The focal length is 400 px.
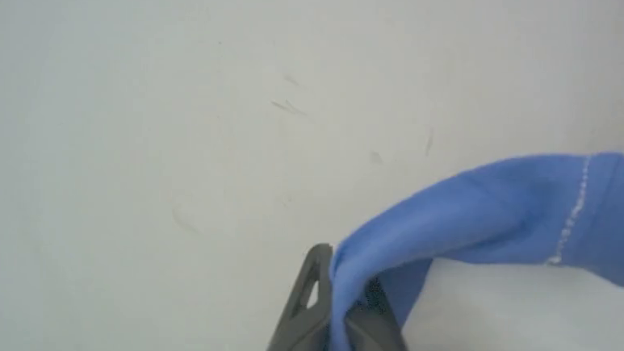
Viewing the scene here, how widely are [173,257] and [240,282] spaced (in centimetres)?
7.0

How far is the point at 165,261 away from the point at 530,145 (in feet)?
1.267

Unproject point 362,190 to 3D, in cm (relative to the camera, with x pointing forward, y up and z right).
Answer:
(38.8, -1.6, 4.9)

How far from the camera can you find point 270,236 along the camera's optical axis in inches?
15.52

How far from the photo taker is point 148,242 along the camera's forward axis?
0.385 metres

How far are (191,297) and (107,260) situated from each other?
0.287ft

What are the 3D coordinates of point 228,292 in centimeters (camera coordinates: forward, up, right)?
(41.8, -12.4, -8.9)

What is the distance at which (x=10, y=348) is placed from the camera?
1.354 ft

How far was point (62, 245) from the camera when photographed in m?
0.373

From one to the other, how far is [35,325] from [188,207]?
0.209m

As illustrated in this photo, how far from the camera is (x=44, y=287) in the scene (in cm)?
39.2

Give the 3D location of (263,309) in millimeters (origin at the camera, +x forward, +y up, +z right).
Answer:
(431, -147, -54)

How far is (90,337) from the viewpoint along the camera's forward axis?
42.0cm

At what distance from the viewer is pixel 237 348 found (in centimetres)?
45.0

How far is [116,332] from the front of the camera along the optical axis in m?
0.422

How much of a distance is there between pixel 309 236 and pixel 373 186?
0.266 feet

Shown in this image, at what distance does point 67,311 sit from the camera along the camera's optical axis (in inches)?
15.95
